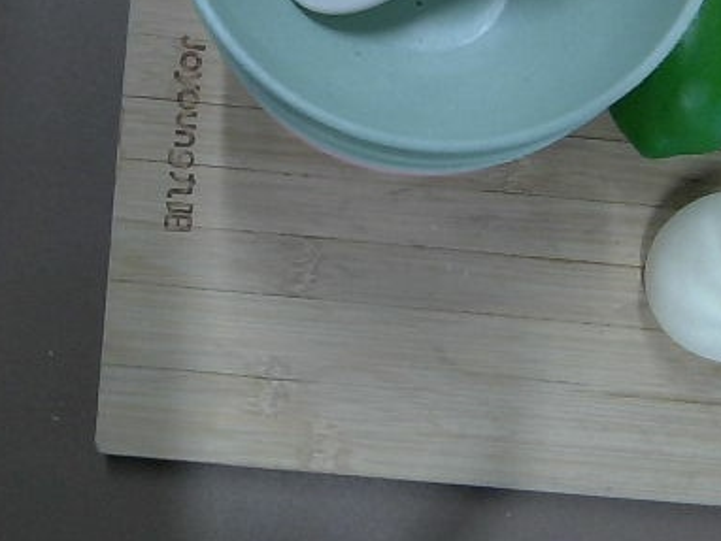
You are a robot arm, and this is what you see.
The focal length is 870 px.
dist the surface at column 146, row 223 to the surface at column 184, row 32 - 0.070 meters
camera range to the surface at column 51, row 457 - 0.334 meters
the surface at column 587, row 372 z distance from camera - 0.320 meters
